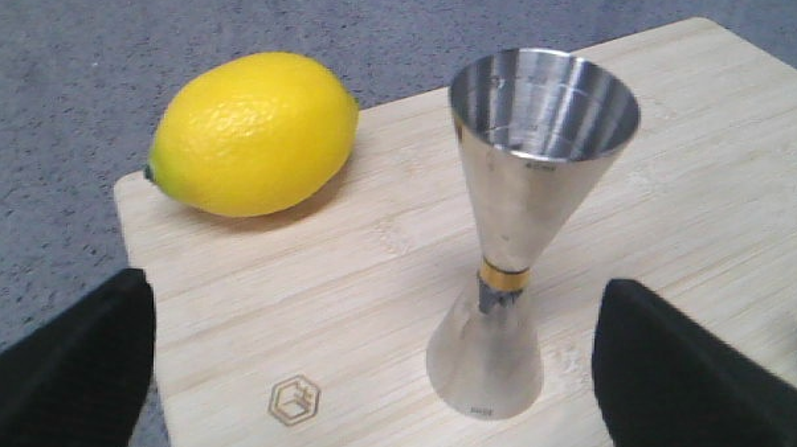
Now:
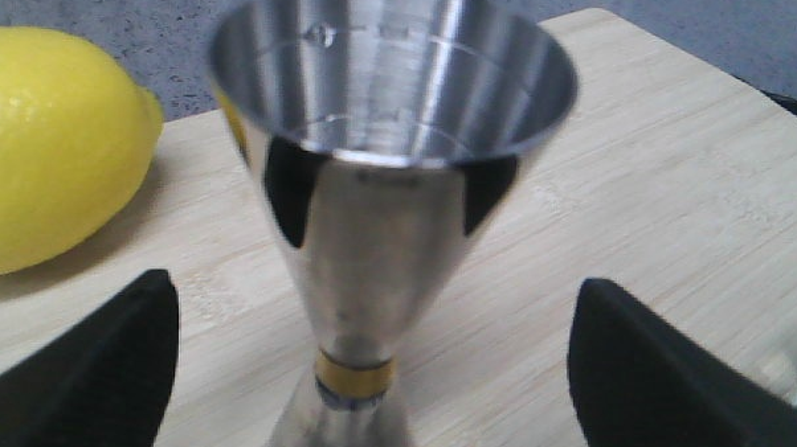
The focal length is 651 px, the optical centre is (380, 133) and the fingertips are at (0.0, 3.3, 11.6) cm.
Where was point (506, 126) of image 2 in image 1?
[603, 139]
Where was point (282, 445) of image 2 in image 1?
[451, 325]
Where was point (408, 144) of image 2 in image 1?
[544, 145]
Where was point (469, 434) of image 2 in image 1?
[572, 337]
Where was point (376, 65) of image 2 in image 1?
[527, 99]
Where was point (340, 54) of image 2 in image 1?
[509, 92]
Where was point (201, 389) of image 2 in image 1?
[392, 295]
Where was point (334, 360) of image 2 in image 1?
[493, 266]
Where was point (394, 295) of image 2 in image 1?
[532, 231]
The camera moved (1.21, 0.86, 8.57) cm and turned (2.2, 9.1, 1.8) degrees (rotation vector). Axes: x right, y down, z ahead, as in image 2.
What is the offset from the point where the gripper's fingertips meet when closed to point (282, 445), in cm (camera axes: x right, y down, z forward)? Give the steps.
In image 1: (451, 325)
Lens distortion: small
Without the rotation = (451, 325) rotated by (-2.2, -9.1, -1.8) degrees = (354, 351)
Shift in y = 351 - 445 = -94 px
Pixels from centre = 351 - 133 = 218 px
Depth = (focal length * move down - pixels from centre * move ahead) / shift = (651 * 0.86 - 218 * 8.57) / (-94) = (559.86 - 1868.26) / (-94) = -1308.4 / (-94) = 13.9 cm
Right of the camera = (x - centre x) * depth / focal length = (282 - 380) * 13.9 / 651 = -2.1 cm
Down from the camera = (y - centre y) * depth / focal length = (445 - 133) * 13.9 / 651 = 6.7 cm
Offset = (right, down, depth) - fingertips = (-2.1, 6.7, 13.9) - (0.0, 3.3, 11.6) = (-2.1, 3.4, 2.3) cm
Between the fingers? no
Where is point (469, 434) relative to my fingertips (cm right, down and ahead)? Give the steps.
In image 1: (572, 337)
Lens distortion: small
Without the rotation = (572, 337) rotated by (-2.2, -9.1, -1.8) degrees = (472, 353)
Shift in y = 353 - 434 = -81 px
Pixels from centre = 353 - 133 = 220 px
Depth = (focal length * move down - pixels from centre * move ahead) / shift = (651 * 0.86 - 220 * 8.57) / (-81) = (559.86 - 1885.4) / (-81) = -1325.54 / (-81) = 16.4 cm
Right of the camera = (x - centre x) * depth / focal length = (469 - 380) * 16.4 / 651 = 2.2 cm
Down from the camera = (y - centre y) * depth / focal length = (434 - 133) * 16.4 / 651 = 7.6 cm
Offset = (right, down, depth) - fingertips = (2.2, 7.6, 16.4) - (0.0, 3.3, 11.6) = (2.2, 4.3, 4.8) cm
Between the fingers? no
